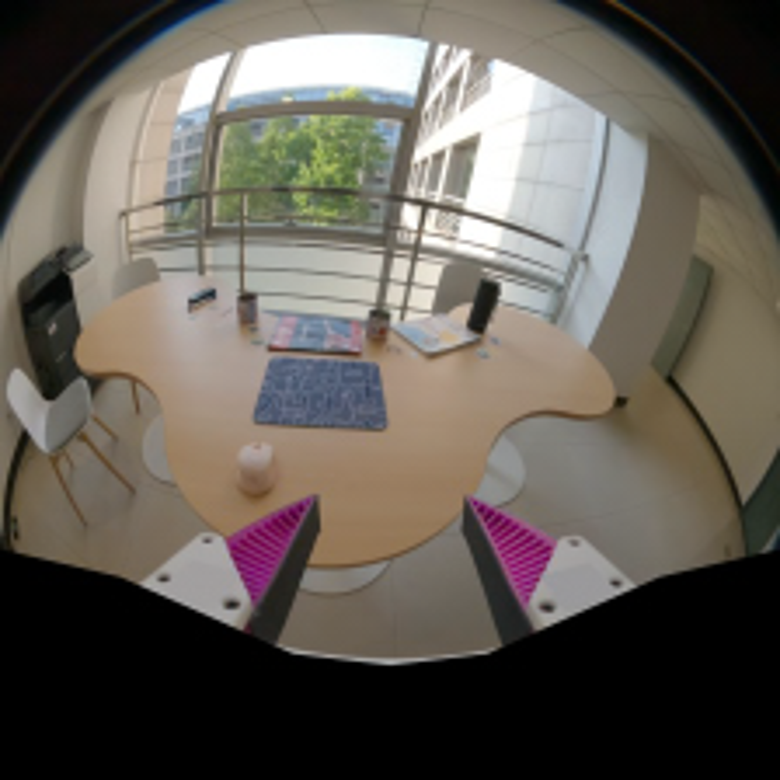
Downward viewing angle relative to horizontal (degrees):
39
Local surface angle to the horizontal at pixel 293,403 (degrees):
1
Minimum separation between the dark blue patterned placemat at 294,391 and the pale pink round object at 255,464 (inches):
3.3
